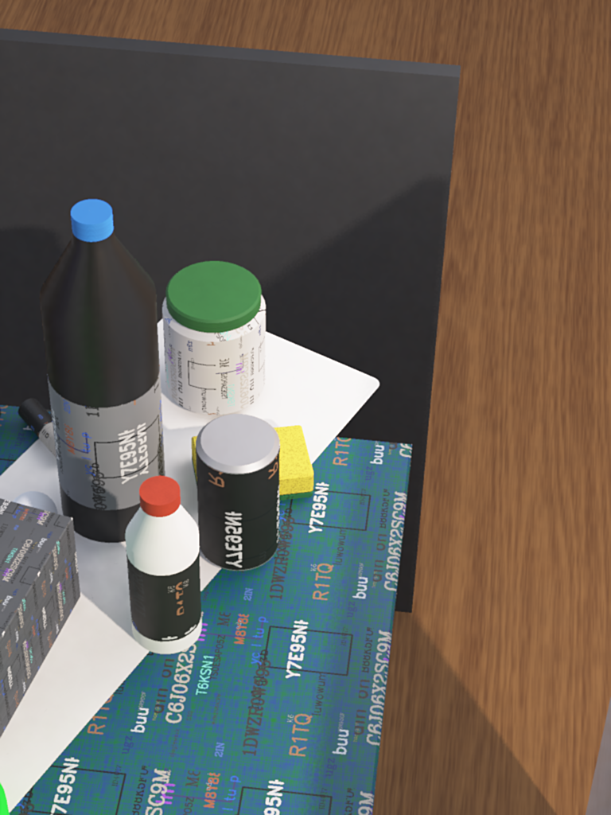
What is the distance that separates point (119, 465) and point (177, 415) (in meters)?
0.18

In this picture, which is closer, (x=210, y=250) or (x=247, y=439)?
(x=247, y=439)

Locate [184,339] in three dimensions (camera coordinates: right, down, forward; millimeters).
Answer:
(-104, -58, 1589)

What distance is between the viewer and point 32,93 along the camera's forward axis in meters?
1.84

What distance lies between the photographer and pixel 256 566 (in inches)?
59.64

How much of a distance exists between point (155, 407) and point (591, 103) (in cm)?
183.5

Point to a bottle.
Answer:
(102, 376)

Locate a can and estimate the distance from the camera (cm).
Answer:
[238,491], 144.8 cm

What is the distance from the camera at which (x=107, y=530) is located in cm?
152.7

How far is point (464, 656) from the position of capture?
2272 millimetres

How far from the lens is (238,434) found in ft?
4.79

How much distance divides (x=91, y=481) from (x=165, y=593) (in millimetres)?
134

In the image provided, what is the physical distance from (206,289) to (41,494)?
0.23 m

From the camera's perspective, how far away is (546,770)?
7.064ft

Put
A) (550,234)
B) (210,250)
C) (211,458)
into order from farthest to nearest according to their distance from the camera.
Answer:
(550,234)
(210,250)
(211,458)

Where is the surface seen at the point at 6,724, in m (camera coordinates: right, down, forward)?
(-0.225, 0.239, 1.400)

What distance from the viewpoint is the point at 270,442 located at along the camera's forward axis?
1.45 metres

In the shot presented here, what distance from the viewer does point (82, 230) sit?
134.9cm
